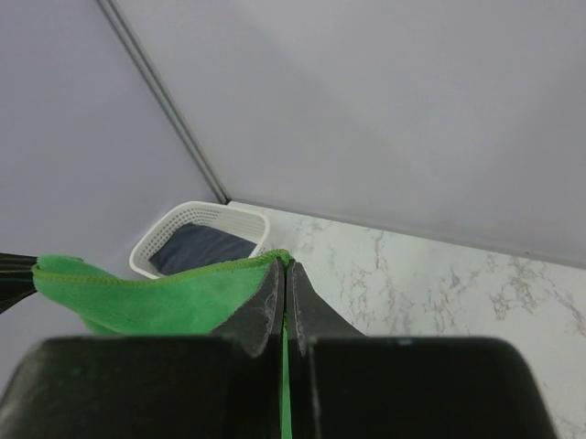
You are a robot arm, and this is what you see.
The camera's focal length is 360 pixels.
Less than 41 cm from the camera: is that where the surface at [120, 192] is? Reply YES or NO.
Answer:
NO
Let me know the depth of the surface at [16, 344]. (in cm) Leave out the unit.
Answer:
73.6
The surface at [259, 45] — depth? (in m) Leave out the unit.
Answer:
0.633
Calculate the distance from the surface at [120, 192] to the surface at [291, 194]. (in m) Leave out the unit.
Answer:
0.418
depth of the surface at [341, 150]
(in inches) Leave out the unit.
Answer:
28.1
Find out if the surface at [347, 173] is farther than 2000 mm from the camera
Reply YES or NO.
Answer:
NO
